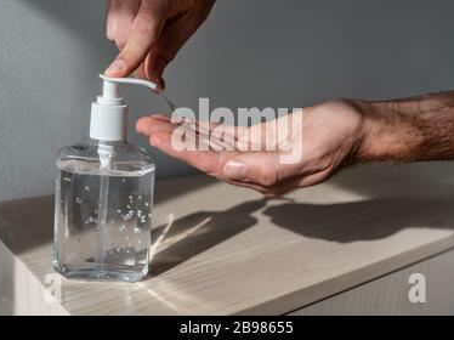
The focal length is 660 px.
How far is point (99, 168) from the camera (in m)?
0.591
